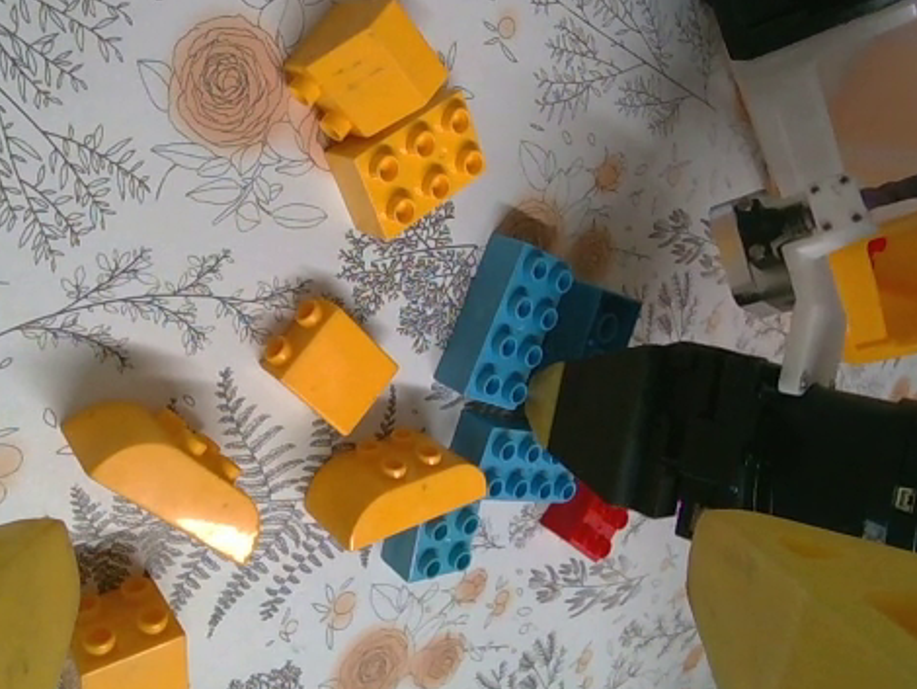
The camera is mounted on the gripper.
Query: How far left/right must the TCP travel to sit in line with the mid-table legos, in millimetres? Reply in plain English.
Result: In the left-right direction, the mid-table legos is displaced from the claw by 8 mm to the right.
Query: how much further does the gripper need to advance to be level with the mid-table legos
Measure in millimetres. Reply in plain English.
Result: The fingertips would draw even with the mid-table legos after a forward move of 165 mm.
